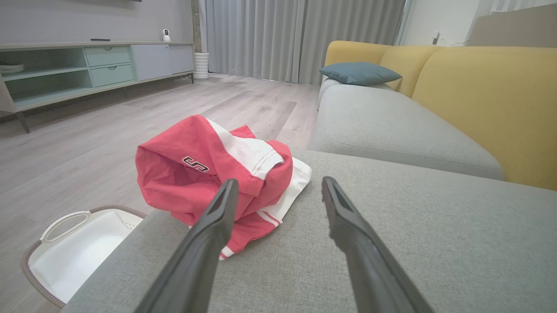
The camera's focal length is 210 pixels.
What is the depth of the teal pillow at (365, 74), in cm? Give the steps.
Physical size ≈ 60.1 cm
Edges: (322, 74), (398, 74)
Size in the image = 398 - 322 = 76 px
Depth = focal length * physical size / size in the image = 210 * 60.1 / 76 = 166.1 cm
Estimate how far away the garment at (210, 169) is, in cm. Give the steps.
Physical size ≈ 17.3 cm
Edges: (162, 133), (281, 223)
Size in the image = sqrt((281 - 162)^2 + (223 - 133)^2) = 149 px
Depth = focal length * physical size / size in the image = 210 * 17.3 / 149 = 24.4 cm
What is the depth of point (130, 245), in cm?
25.9
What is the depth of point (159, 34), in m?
2.587
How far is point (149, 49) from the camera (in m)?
2.082
